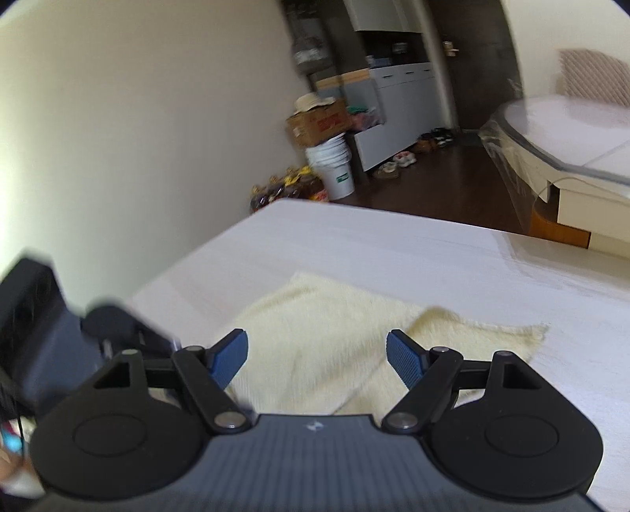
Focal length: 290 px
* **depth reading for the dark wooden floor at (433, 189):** 1.9 m
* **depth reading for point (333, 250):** 0.4 m
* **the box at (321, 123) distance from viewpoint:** 1.8 m
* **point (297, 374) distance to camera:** 0.2 m
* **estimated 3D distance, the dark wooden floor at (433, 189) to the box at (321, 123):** 0.9 m
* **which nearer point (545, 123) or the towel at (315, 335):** the towel at (315, 335)
